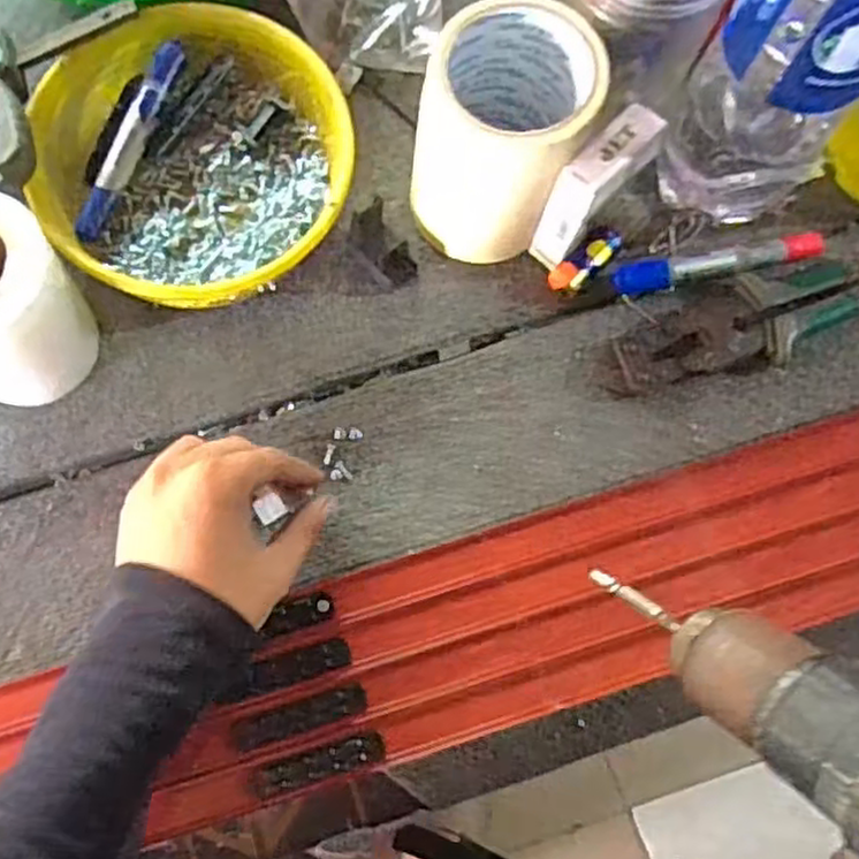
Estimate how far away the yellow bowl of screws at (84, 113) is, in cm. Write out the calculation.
Edge pixels: (33, 154), (356, 154)
Physical span across the line of sight ≈ 20.3 cm
Span in pixels = 356 − 33 = 323 px
Focal length ≈ 830 px
Depth = focal length × physical span ÷ span in pixels = 830 × 20.3 ÷ 323 = 52.2 cm
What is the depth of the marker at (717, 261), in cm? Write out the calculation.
Edge pixels: (608, 284), (826, 241)
Physical span across the line of sight ≈ 14.0 cm
Span in pixels = √((826 − 608)² + (284 − 241)²) = 222 px
Depth = focal length × physical span ÷ span in pixels = 830 × 14.0 ÷ 222 = 52.3 cm
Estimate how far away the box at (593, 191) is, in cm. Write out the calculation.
Edge pixels: (654, 111), (529, 253)
Physical span across the line of sight ≈ 11.3 cm
Span in pixels = √((654 − 529)² + (253 − 111)²) = 189 px
Depth = focal length × physical span ÷ span in pixels = 830 × 11.3 ÷ 189 = 49.6 cm
